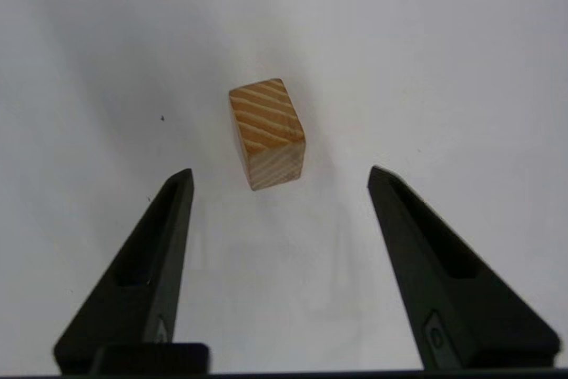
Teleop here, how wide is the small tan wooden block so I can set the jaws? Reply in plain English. Maybe 25 millimetres.
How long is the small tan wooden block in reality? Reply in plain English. My estimate is 47 millimetres.
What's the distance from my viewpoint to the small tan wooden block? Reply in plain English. Its depth is about 134 millimetres.
